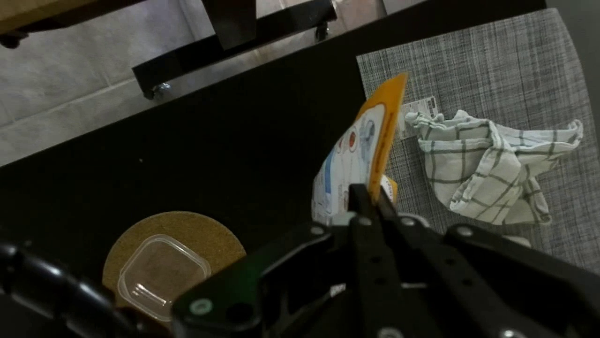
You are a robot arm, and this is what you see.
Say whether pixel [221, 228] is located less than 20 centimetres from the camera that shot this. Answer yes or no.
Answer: No
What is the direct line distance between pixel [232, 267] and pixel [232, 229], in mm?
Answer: Straight-line distance, pixel [232, 267] to pixel [232, 229]: 367 millimetres.
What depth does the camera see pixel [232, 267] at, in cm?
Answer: Pixel [232, 267] sits 10.0 centimetres from the camera.
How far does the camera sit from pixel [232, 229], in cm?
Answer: The range from the camera to pixel [232, 229] is 45.6 centimetres.
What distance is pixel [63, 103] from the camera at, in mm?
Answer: The depth of pixel [63, 103] is 1114 millimetres.
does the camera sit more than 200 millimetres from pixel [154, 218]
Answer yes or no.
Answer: Yes
